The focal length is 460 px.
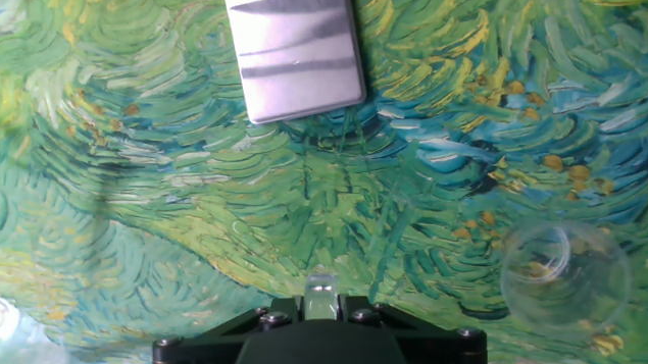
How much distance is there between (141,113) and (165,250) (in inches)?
5.11

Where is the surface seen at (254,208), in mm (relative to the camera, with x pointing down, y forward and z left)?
(24, 419, 63)

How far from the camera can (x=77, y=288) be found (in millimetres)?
460

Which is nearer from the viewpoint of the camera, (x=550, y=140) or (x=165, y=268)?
(x=550, y=140)

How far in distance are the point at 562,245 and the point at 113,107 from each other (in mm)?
412

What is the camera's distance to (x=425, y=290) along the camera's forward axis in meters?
0.394

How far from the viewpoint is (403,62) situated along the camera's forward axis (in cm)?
38.3

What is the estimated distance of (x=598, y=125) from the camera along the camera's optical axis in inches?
14.10

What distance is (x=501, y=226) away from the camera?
0.378 metres

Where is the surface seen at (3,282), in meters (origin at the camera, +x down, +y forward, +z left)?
(0.103, 0.477, 0.328)

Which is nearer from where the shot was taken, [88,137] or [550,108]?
[550,108]

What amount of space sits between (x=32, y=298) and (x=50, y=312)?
25 mm

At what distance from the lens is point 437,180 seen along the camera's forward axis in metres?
0.385

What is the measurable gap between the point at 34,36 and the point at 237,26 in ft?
0.702

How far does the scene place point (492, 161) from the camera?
0.375m

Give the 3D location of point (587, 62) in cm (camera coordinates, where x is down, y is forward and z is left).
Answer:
(-9.2, 35.6, -20.4)

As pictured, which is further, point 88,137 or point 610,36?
point 88,137

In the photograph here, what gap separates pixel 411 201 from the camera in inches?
15.35

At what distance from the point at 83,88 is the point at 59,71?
2.9 cm

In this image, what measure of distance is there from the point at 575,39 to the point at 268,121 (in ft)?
0.829

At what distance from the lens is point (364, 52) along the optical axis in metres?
0.388
